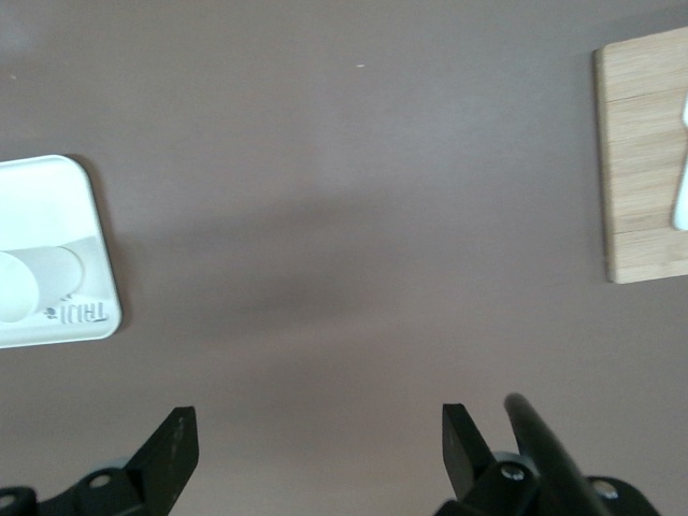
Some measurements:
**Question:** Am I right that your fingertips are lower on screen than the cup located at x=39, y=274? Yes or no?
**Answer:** Yes.

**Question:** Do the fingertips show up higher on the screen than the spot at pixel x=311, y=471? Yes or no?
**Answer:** Yes.

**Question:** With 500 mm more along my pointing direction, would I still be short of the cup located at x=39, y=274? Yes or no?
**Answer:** No.

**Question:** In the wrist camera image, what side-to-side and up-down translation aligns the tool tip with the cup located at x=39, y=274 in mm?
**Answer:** 308 mm left / 13 mm up.

